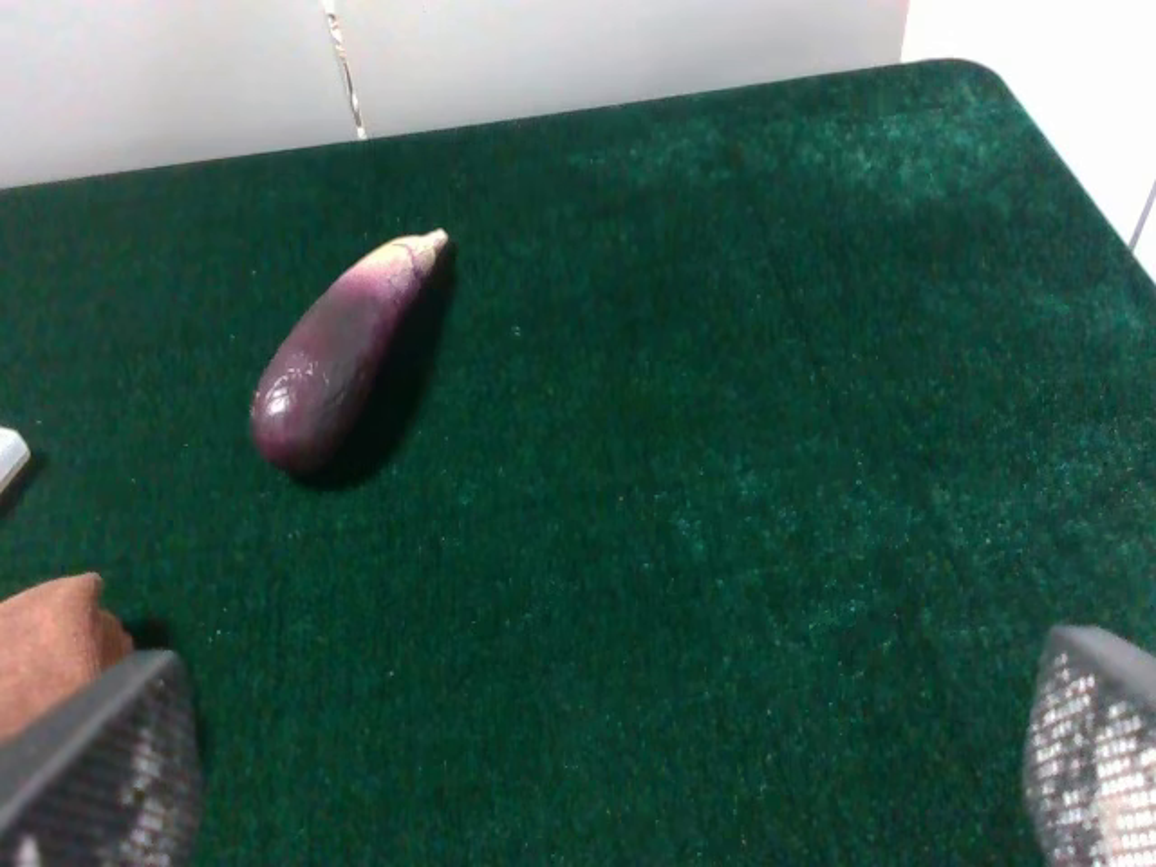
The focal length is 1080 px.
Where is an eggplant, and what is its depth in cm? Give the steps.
Pixel: (315, 387)
Endpoints: (301, 319), (381, 359)
Size in pixels = sqrt((381 - 301)**2 + (359 - 319)**2) = 89 px
Actual size ~ 4.0 cm
Distance = focal length * actual size / size in pixels = 1080 * 4.0 / 89 = 48.5 cm
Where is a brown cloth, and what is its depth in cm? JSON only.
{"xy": [62, 640], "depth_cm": 39.6}
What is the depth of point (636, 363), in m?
0.524
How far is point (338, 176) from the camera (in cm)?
64.4
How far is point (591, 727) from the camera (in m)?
0.402
